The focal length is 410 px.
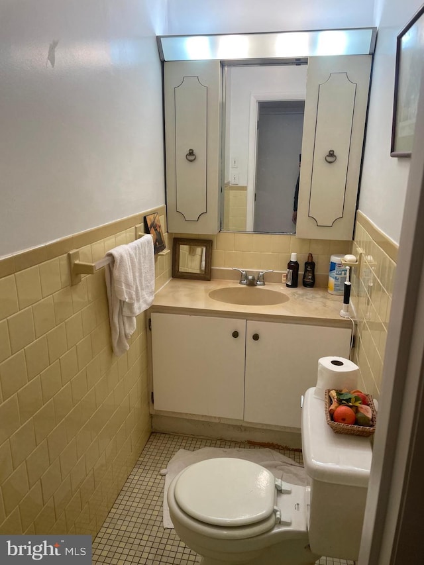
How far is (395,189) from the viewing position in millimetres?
1336

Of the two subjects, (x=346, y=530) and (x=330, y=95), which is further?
(x=330, y=95)

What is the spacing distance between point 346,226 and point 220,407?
1.17 meters

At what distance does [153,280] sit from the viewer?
185cm

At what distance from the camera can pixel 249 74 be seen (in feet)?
7.29

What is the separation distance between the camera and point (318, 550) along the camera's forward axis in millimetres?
1235

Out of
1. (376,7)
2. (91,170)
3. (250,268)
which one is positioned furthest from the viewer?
(250,268)

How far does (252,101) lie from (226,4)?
474 mm

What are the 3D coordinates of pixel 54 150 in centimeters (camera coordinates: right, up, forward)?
(-47, 39, 122)

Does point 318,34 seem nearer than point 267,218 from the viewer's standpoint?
Yes

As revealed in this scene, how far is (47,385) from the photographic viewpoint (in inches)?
48.9

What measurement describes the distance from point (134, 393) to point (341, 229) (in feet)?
4.49

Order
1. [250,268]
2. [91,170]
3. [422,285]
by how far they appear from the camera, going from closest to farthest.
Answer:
[422,285] → [91,170] → [250,268]

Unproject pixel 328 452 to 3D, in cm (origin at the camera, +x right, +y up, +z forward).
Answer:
(33, -49, 118)

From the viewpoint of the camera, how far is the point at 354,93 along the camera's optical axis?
6.67ft

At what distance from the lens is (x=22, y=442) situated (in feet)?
3.71

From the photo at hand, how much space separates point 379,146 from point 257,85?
86cm

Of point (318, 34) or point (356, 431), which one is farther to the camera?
point (318, 34)

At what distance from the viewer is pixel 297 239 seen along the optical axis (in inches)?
93.4

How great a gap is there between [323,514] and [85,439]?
858mm

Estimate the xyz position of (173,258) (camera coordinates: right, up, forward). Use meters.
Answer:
(-0.23, 0.14, 2.50)

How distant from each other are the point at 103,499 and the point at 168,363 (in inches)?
27.0

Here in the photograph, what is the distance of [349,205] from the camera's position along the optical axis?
2.17m
